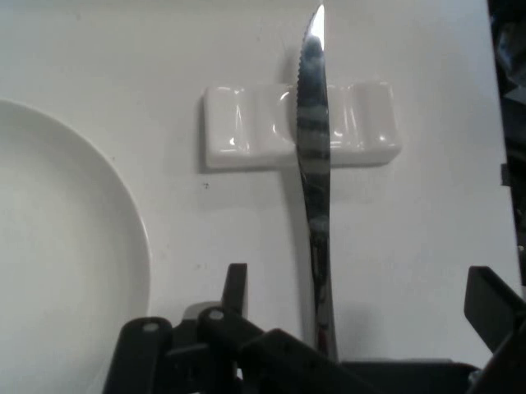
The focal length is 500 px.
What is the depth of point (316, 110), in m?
0.26
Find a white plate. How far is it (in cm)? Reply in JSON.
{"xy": [76, 256], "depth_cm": 25.4}
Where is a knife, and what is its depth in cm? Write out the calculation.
Location: (313, 139)
Edges: (302, 183), (330, 182)
Apparent span = sqrt((330 - 302)**2 + (183 - 182)**2) = 28 px
True span ~ 1.4 cm
Depth = focal length * true span / apparent span = 500 * 1.4 / 28 = 25.0 cm
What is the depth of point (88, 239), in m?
0.26
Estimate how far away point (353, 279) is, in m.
0.27
